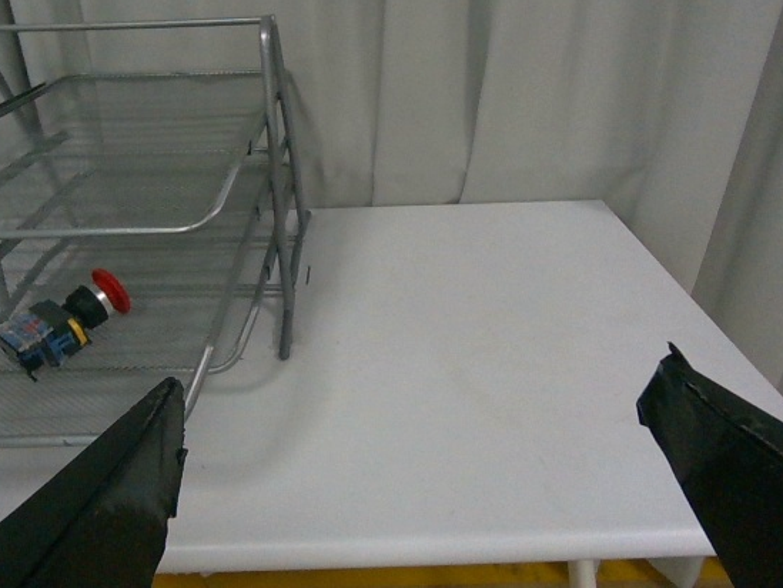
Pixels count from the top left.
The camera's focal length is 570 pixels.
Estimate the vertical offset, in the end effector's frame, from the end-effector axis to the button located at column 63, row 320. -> 172 mm down
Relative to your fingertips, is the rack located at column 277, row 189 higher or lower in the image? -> higher
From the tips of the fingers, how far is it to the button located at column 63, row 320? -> about 365 mm
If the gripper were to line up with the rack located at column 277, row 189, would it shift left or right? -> left
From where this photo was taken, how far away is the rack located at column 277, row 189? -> about 498 mm
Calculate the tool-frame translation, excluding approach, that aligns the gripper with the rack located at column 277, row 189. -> 70 mm left, 132 mm down
